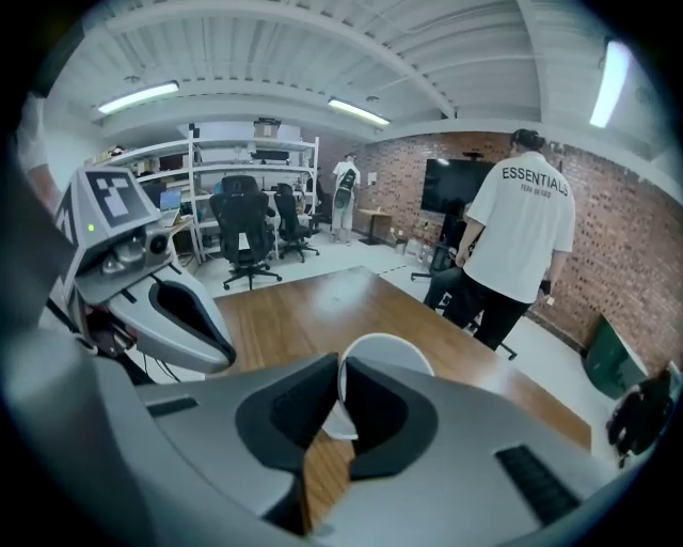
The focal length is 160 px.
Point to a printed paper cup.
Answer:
[391, 353]

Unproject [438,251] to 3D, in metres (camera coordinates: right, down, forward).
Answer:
(1.548, -0.294, 2.303)

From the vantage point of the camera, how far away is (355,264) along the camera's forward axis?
2.55m

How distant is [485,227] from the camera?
664mm

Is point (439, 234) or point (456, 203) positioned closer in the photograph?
point (456, 203)

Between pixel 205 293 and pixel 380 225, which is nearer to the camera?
pixel 205 293

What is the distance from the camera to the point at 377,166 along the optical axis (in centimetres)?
342.4

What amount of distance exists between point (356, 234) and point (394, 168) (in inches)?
73.45

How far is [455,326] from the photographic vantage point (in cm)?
39.7

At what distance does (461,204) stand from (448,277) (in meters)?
1.15

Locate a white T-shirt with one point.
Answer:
[523, 240]

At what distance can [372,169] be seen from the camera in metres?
3.56

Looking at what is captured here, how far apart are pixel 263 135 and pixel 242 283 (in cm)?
220.8

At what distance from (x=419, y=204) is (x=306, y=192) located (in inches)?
83.65

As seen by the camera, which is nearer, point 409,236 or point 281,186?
point 281,186

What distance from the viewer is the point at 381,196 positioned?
3.52 meters

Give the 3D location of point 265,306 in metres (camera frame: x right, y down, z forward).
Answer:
(-0.214, 0.103, 0.431)

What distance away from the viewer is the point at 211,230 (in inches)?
101.66

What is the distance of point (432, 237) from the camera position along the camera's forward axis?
2.35 m
